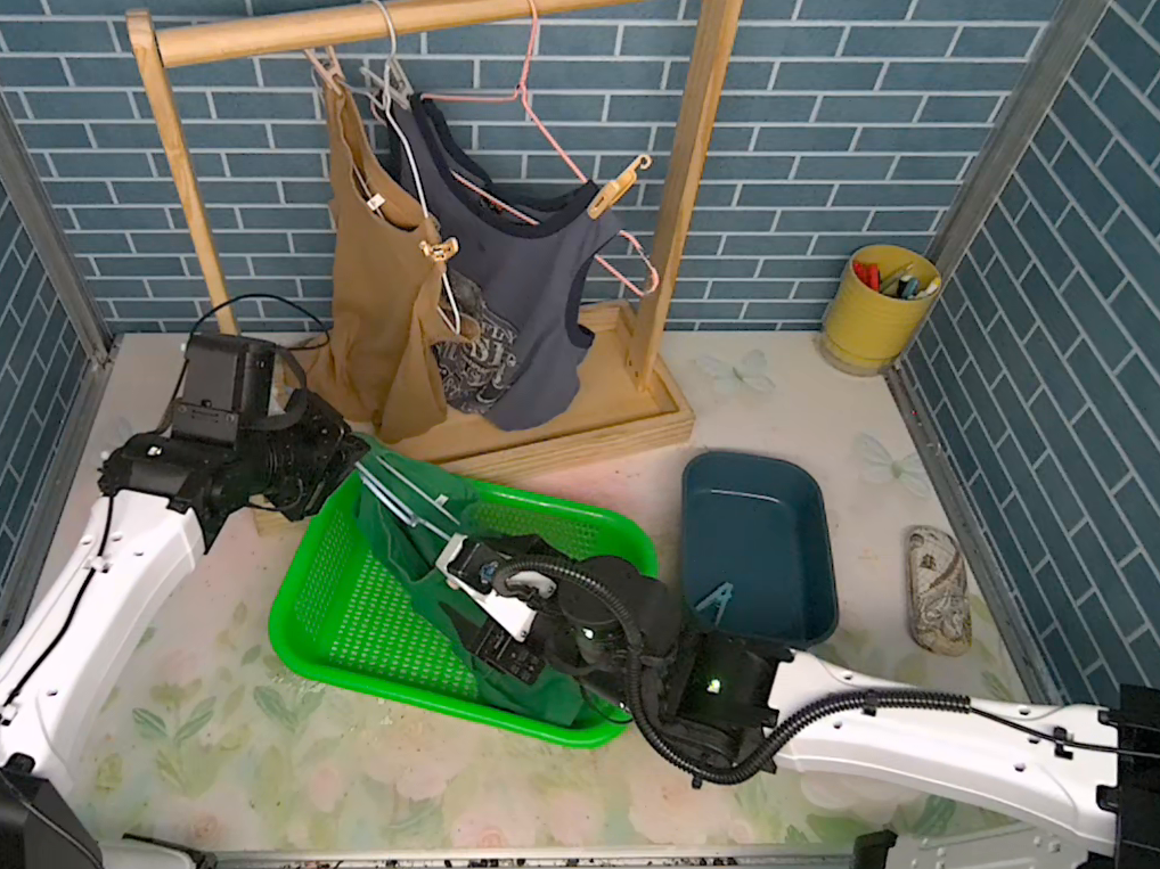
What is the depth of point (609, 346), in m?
1.218
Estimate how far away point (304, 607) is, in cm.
89.4
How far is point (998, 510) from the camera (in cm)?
105.1
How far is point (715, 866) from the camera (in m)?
0.820
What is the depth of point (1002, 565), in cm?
105.1
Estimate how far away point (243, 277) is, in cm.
118.4
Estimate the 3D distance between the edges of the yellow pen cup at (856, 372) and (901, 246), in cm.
17.9
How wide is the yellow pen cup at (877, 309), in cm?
13.3
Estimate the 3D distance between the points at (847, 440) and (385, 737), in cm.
71.9
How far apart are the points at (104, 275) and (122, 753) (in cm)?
64.9
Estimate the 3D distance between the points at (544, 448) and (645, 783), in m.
0.397
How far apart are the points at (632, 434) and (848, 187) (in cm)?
42.3
